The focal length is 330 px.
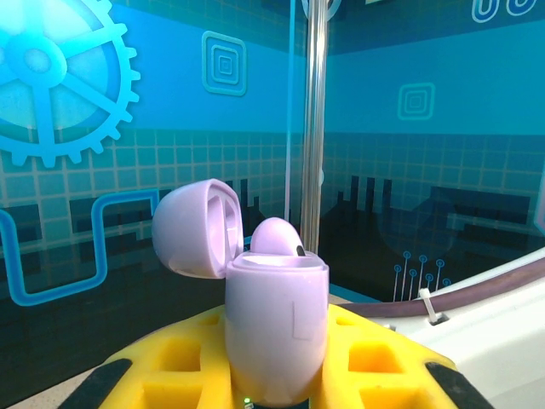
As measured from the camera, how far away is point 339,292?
874 mm

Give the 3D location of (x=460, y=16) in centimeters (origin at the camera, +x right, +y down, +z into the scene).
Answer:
(36.0, -35.8, 62.8)

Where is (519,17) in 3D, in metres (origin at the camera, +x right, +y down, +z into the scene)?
(0.427, -0.323, 0.569)

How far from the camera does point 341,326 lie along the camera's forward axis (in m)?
0.075

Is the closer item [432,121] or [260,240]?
[260,240]

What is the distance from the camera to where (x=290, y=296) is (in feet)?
0.197

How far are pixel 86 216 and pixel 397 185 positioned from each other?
2.072 feet

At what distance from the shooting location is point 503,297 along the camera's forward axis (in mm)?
146

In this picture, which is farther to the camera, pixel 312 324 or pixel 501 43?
pixel 501 43

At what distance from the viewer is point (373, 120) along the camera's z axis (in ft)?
2.552

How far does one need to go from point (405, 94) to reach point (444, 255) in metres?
0.358

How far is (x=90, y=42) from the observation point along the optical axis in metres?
0.495

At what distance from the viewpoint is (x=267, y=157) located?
31.48 inches

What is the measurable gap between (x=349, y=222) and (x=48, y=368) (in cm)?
68.3

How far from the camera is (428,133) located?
2.288 ft

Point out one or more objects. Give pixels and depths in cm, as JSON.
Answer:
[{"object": "upright lavender charging case", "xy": [277, 327], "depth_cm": 6.0}]

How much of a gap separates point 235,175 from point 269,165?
0.109 metres
